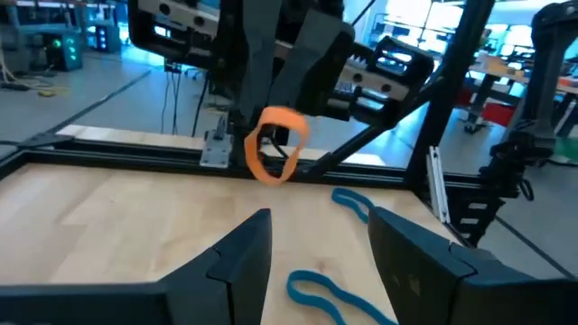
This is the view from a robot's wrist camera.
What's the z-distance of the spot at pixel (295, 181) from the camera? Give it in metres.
It's about 0.575 metres away.
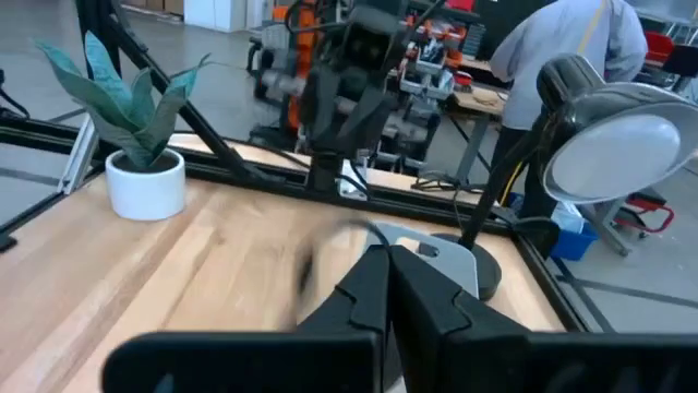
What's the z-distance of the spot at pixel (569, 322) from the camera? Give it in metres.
It's about 0.472 metres away.
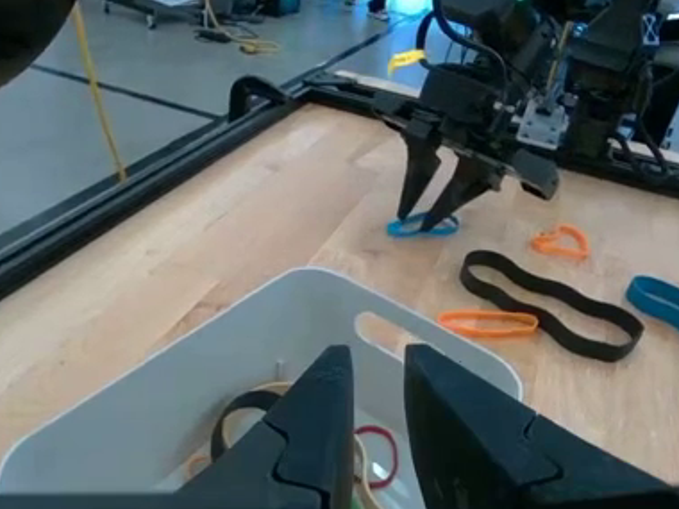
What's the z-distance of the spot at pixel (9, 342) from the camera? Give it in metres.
It's about 0.349 metres away.
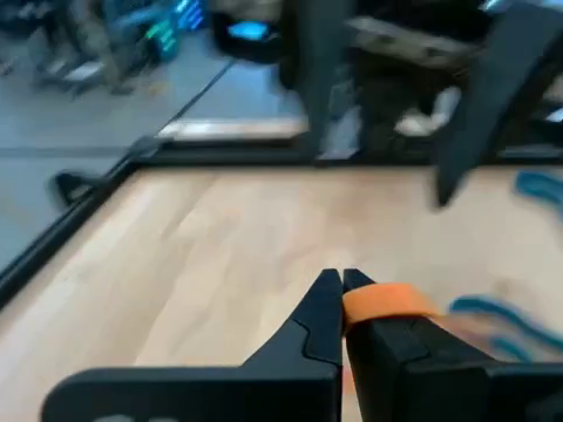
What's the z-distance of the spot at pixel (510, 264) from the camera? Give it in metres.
It's about 0.342 metres away.
